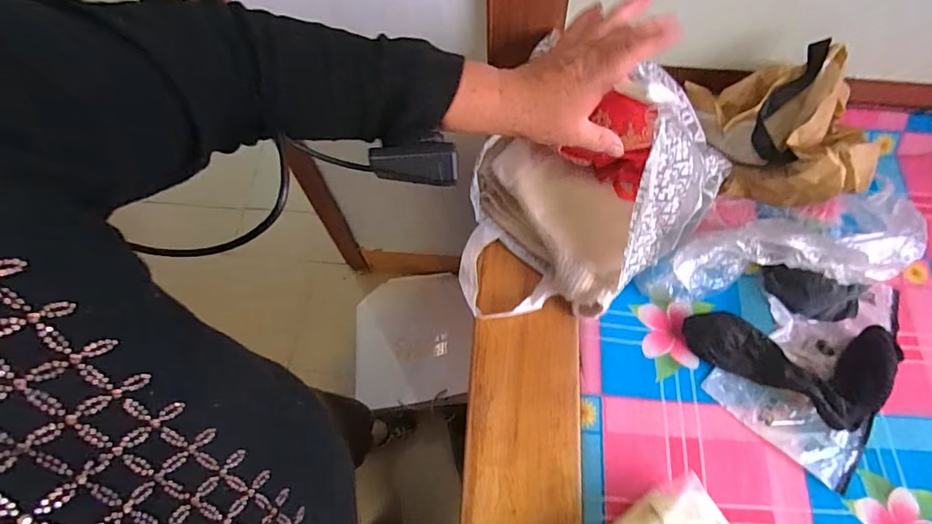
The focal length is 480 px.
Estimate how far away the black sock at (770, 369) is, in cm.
60.0
